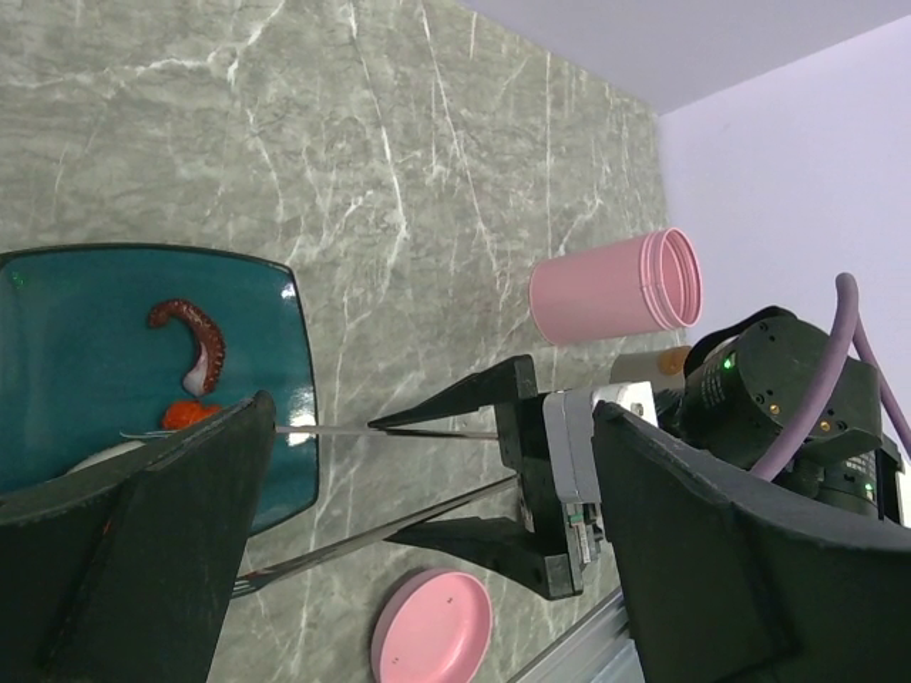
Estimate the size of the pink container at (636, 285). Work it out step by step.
Physical size ≈ 18.7 cm
Edge pixels: (529, 300), (699, 274)
Size in pixels = √((699 - 529)² + (300 - 274)²) = 172 px
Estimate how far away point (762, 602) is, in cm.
6.8
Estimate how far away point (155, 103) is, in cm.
35.9
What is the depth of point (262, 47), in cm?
42.1
